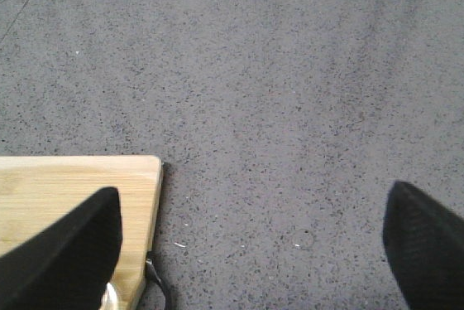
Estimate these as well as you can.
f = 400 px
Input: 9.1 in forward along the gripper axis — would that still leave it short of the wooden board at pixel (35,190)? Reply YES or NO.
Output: NO
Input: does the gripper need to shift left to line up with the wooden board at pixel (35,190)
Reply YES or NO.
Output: YES
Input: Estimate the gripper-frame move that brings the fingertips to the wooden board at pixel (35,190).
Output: 6.8 in to the left / 4.2 in down / 7.1 in forward
